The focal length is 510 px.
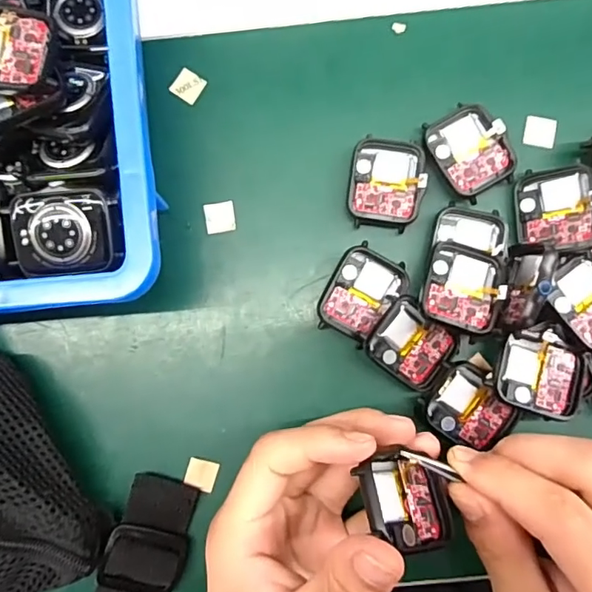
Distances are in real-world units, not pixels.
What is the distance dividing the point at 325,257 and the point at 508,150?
0.355 ft

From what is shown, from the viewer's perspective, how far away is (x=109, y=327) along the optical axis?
0.268 meters

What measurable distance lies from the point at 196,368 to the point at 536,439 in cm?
16.2

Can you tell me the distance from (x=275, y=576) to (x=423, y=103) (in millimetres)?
240

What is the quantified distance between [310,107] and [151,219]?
0.114 metres

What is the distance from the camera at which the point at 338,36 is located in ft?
0.905

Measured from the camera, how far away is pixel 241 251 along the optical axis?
271mm

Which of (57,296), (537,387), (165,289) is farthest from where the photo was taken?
(165,289)

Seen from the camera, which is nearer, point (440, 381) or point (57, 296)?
point (57, 296)

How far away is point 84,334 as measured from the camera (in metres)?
0.269

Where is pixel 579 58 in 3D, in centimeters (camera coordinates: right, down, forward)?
(15.1, -12.6, 26.9)

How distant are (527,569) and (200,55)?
293mm

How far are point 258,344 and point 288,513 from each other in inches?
3.34

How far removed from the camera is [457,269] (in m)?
0.251

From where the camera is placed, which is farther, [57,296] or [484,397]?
[484,397]

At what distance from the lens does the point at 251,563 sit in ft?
0.650

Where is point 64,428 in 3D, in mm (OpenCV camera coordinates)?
(-124, 70, 270)

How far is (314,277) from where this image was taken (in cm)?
26.8

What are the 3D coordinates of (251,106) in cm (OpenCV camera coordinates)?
(-2.4, -10.3, 27.6)

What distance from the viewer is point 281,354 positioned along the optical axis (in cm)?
26.7

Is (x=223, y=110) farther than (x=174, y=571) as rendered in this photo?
Yes

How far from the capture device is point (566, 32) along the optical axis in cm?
26.8

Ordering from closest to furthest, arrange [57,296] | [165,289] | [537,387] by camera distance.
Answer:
[57,296], [537,387], [165,289]
